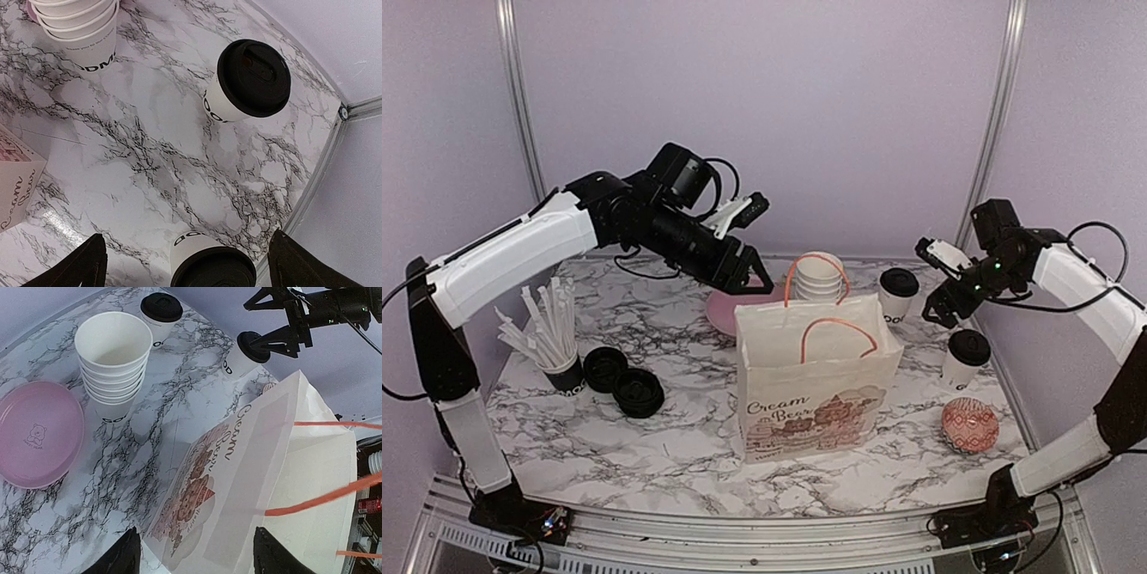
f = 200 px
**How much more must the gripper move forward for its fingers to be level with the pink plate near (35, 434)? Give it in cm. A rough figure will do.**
Approximately 20 centimetres.

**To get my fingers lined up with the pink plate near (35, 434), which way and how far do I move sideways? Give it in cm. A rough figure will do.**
Roughly 29 centimetres to the left for the pink plate near (35, 434).

